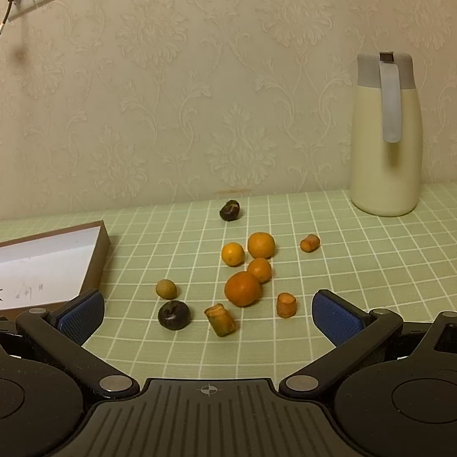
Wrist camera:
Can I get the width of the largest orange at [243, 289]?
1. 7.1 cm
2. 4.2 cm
2

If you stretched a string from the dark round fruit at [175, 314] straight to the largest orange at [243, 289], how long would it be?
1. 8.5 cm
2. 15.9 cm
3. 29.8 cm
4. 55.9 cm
1

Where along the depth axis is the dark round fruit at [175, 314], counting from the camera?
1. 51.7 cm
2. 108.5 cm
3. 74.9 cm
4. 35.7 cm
4

